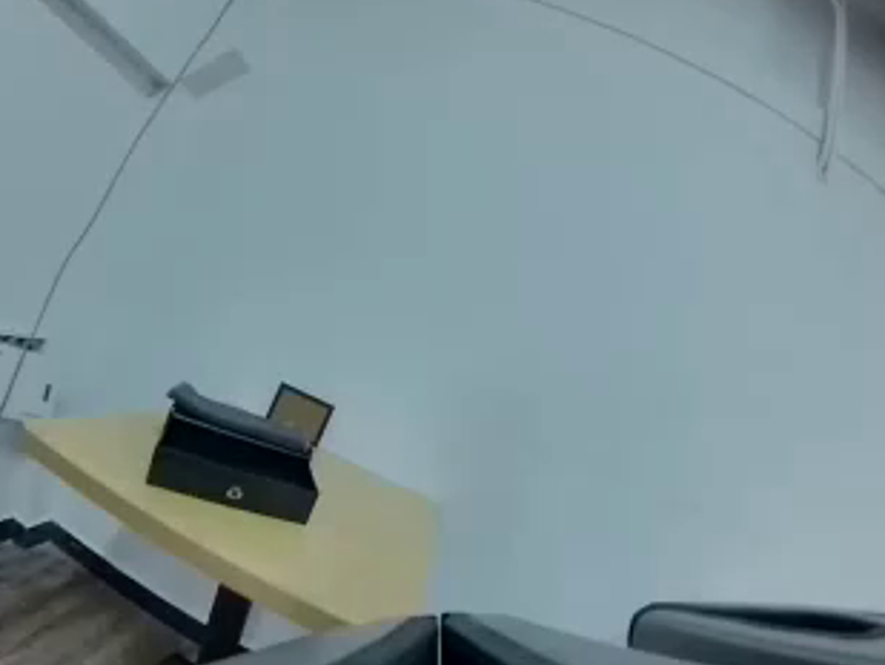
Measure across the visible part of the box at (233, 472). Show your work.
True size ~ 22.8 cm
Opposite edges: (158, 447), (316, 500)
Apparent size = sqrt((316 - 158)**2 + (500 - 447)**2) = 167 px
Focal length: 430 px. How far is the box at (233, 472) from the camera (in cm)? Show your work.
Distance from the camera = focal length * true size / apparent size = 430 * 22.8 / 167 = 58.7 cm
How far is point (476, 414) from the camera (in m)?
1.023
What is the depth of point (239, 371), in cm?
105.8
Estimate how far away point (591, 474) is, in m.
1.010
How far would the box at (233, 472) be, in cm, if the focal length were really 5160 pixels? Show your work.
Distance from the camera = focal length * true size / apparent size = 5160 * 22.8 / 167 = 704.5 cm
